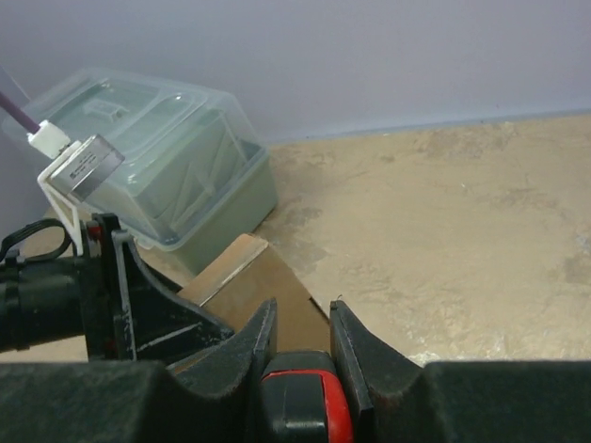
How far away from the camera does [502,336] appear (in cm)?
44.7

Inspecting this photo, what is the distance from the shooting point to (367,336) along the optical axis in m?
0.102

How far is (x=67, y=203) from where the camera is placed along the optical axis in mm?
257

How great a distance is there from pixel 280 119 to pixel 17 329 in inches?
24.58

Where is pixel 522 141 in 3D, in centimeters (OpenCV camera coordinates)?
(35.9, -12.6, 63.1)

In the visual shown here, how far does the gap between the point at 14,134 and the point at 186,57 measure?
307 millimetres

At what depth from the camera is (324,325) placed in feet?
1.250

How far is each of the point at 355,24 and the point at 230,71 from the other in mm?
238

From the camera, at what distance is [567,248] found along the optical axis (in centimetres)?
49.4

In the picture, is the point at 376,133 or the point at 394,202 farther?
the point at 376,133

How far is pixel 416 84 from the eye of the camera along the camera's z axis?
0.694m

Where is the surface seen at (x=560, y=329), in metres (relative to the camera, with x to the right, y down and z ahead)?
(0.292, 0.119, 0.434)

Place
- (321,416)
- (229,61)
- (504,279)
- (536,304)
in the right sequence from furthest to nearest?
1. (229,61)
2. (504,279)
3. (536,304)
4. (321,416)

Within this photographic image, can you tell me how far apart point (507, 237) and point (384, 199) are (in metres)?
0.183

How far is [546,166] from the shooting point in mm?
586

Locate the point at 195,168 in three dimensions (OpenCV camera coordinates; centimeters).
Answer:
(-12.7, -6.7, 52.5)

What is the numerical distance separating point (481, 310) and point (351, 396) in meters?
0.446

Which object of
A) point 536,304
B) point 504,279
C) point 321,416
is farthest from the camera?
point 504,279

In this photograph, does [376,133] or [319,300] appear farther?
[376,133]

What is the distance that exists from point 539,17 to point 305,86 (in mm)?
375

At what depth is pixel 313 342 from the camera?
37.9 centimetres

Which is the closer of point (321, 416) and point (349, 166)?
point (321, 416)

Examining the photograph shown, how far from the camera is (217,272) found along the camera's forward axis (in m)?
0.343
